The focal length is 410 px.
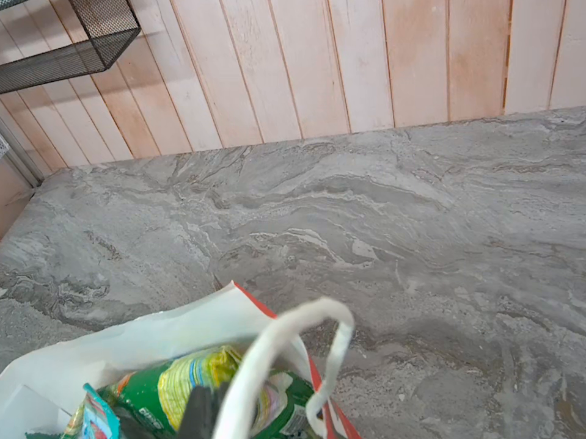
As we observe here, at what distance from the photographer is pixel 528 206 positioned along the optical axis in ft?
1.719

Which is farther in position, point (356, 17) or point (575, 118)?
point (575, 118)

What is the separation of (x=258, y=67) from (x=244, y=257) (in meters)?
0.275

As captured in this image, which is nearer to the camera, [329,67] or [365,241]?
[365,241]

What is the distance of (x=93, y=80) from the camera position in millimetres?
669

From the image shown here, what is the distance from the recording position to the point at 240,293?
0.625ft

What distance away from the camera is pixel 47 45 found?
24.57 inches

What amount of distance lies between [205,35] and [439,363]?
49.4cm

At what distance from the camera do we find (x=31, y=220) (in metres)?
0.743

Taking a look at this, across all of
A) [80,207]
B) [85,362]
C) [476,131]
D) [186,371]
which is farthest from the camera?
[80,207]

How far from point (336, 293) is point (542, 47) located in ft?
1.259

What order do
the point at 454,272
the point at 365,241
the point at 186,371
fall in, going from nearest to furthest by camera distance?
the point at 186,371 < the point at 454,272 < the point at 365,241

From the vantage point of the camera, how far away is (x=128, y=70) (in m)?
0.649

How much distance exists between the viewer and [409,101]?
0.628 m

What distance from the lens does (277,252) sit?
558 millimetres

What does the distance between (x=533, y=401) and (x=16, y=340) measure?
621mm

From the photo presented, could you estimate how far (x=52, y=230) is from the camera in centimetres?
70.6

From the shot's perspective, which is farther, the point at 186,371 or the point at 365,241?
the point at 365,241

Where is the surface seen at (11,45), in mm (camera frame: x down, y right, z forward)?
(-293, -504, 629)

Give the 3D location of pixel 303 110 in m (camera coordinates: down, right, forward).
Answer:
(-0.166, 0.012, 0.660)

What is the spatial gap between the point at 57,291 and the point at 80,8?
0.426m

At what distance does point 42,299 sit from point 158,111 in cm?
35.5

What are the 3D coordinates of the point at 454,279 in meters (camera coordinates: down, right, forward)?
(0.056, 0.163, 0.486)
